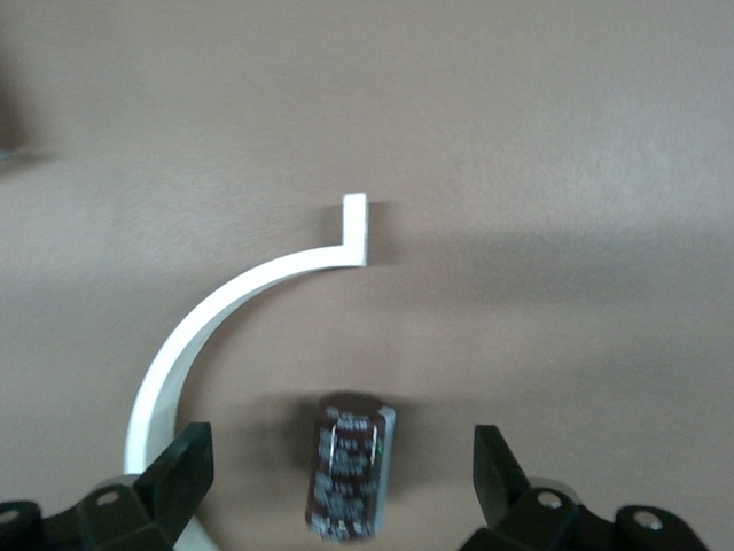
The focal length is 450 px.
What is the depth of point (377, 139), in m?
0.175
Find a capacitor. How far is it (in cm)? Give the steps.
Location: (350, 467)
Opposite edges: (314, 463), (388, 474)
Size in pixels = √((388 − 314)² + (474 − 463)²) = 75 px
Actual size ≈ 2.7 cm
Distance = focal length × actual size ÷ size in pixels = 450 × 2.7 ÷ 75 = 16.2 cm
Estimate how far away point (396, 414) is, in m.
0.184
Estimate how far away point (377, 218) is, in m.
0.177
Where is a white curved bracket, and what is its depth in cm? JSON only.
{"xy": [229, 311], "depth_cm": 17.2}
